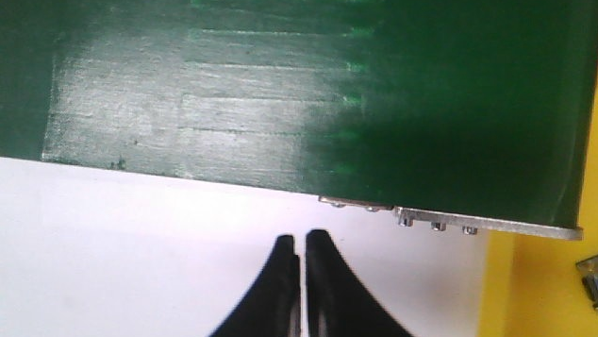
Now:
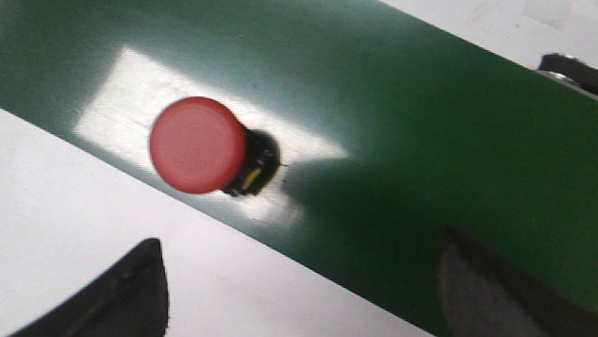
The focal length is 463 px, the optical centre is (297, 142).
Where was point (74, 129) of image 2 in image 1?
out of view
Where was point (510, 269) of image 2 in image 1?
on the gripper
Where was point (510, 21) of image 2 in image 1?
out of view
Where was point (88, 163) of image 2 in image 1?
out of view
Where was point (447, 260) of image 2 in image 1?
on the gripper
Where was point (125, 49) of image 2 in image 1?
out of view
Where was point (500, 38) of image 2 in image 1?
out of view
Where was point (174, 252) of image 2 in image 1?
[52, 223]
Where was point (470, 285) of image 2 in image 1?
on the gripper
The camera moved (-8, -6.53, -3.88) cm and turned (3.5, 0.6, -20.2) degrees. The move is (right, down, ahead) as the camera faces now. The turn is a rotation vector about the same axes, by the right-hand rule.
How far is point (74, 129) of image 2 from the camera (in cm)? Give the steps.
In image 1: out of view, so can't triangulate
Estimated depth: about 26.1 cm
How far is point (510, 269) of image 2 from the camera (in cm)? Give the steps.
In image 1: it moves with the camera, so can't triangulate
Estimated depth: about 9.0 cm
